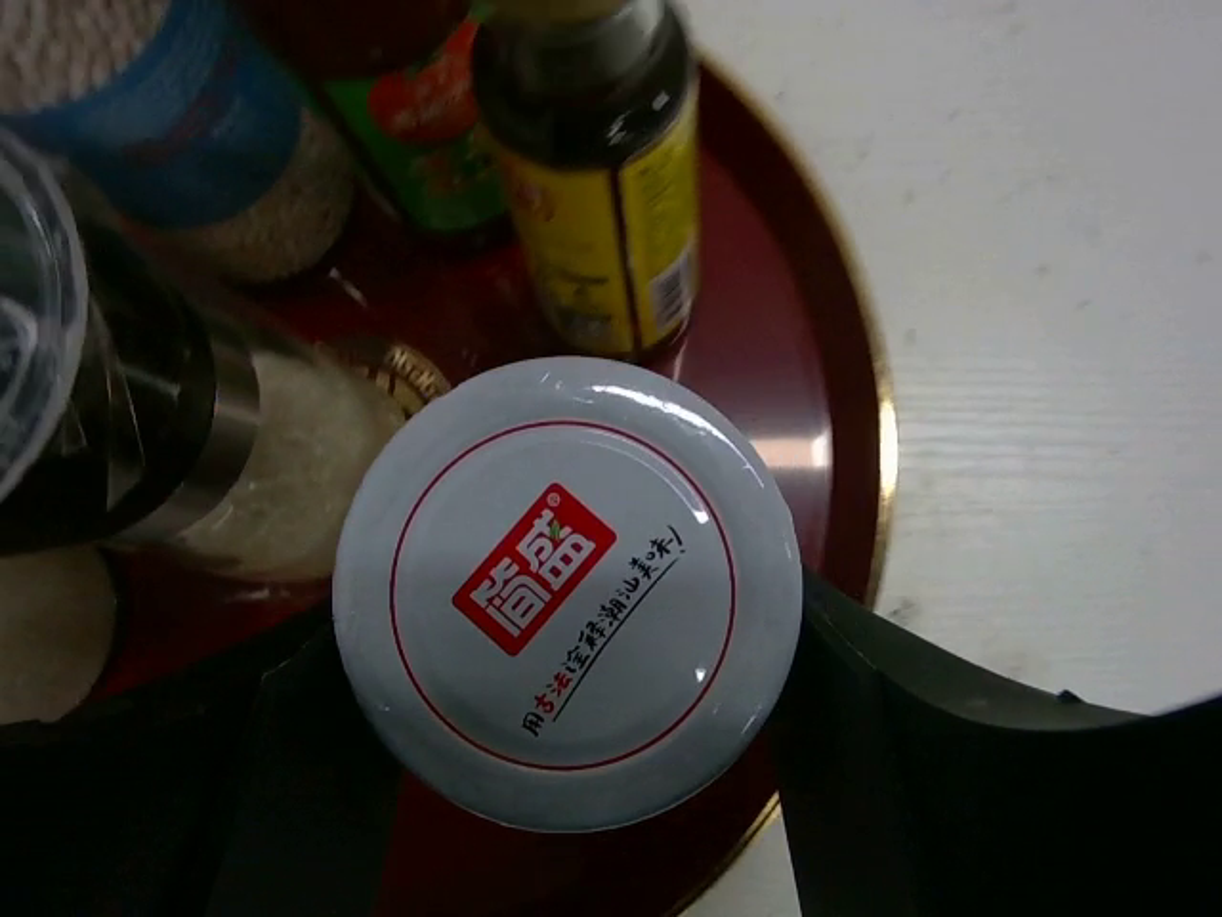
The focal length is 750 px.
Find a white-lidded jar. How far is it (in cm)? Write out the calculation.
Location: (569, 568)
Edge pixels: (567, 358), (567, 830)
Size in the image = 830 - 358 = 472 px
Actual size ≈ 5.9 cm
Depth = focal length × actual size / size in the image = 750 × 5.9 / 472 = 9.4 cm
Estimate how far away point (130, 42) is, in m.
0.142
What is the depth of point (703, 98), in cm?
21.6
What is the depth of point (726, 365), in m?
0.219
